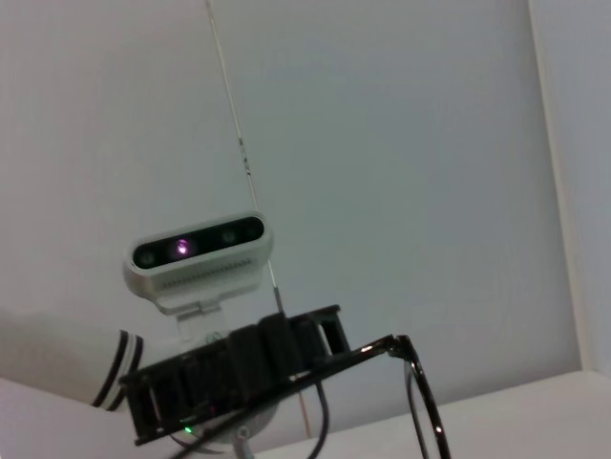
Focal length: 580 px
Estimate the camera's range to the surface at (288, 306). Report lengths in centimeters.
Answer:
Close to 75.9 centimeters.
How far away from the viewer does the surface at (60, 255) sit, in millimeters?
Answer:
It's about 713 millimeters away.
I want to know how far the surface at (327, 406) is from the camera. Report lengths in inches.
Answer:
Close to 30.9 inches.
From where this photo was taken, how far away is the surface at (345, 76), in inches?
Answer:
About 28.7 inches from the camera.
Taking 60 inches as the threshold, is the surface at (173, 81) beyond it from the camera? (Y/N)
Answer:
N
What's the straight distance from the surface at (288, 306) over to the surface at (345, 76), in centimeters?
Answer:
My estimate is 30.3 centimeters.
